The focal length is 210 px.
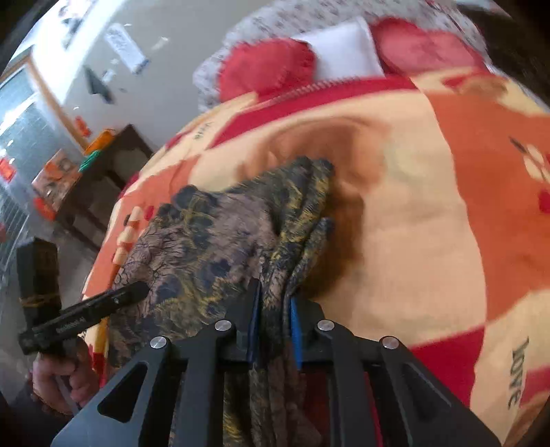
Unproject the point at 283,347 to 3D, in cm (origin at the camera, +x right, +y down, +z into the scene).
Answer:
(0.4, 5.4, 8.9)

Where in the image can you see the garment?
(206, 240)

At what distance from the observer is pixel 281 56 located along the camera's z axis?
0.464m

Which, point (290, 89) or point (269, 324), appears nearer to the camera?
point (269, 324)

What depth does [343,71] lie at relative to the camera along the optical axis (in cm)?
46.8

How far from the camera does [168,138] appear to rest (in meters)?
1.436

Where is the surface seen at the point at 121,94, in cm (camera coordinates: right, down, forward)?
(-123.6, -109.7, 108.0)

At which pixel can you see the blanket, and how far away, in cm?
(429, 224), 10.9 cm

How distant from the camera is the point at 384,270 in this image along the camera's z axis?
0.381ft

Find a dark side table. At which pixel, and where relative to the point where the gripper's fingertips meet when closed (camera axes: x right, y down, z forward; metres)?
[102,179], offset (-1.977, -0.628, 1.643)

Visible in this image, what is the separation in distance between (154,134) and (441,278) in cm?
191.6

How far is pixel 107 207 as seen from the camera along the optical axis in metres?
1.849

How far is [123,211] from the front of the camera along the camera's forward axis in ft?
1.258

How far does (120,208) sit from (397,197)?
0.539 meters

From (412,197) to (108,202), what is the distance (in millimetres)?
2682

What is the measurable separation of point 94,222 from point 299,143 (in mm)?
1595

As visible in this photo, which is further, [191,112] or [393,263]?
[191,112]

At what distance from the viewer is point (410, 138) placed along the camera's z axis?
0.143 meters

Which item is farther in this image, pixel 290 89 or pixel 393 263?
pixel 290 89

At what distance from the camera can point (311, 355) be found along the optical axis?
6.5 cm
